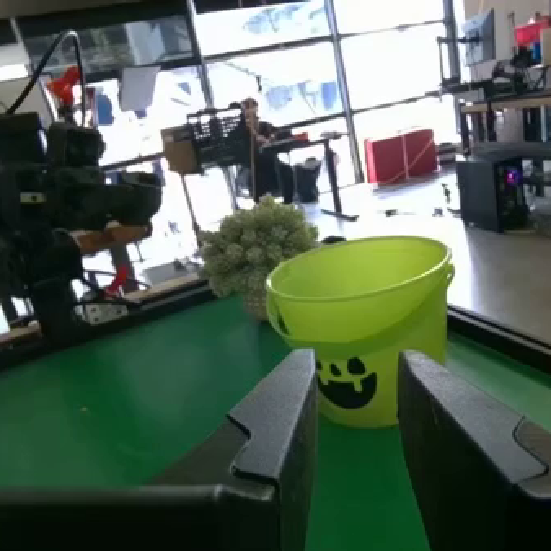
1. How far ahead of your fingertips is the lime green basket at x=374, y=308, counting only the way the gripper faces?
0.203 m
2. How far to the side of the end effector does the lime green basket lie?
0.024 m to the right
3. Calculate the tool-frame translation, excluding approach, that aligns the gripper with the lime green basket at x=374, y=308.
0.024 m to the right; 0.067 m down
